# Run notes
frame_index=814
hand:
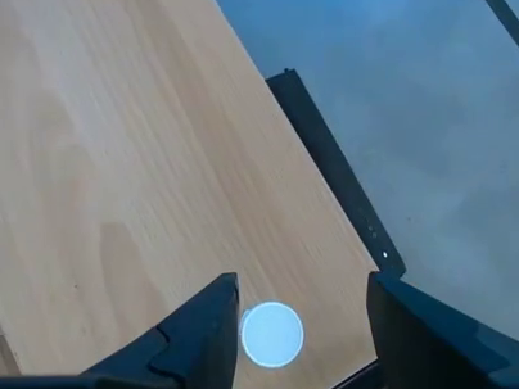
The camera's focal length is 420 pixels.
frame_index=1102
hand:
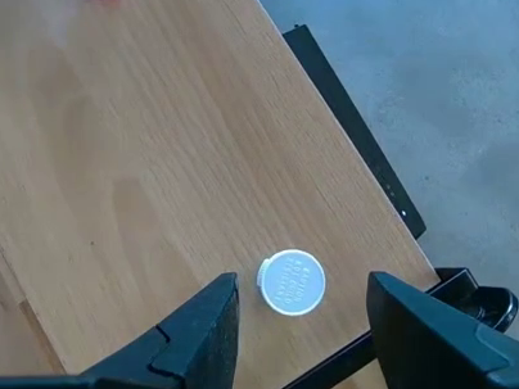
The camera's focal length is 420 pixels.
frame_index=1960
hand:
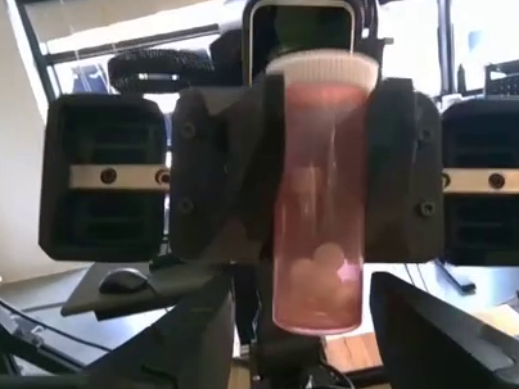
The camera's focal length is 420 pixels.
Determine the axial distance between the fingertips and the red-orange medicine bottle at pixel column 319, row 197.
1.6cm

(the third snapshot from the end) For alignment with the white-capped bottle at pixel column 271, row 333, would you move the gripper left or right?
left

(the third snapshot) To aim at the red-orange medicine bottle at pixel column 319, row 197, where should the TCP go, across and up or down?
0.3cm right / 2.0cm up

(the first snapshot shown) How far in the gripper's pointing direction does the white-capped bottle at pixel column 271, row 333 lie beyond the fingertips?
4.7cm

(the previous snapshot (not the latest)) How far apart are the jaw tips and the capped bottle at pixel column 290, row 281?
5.7cm

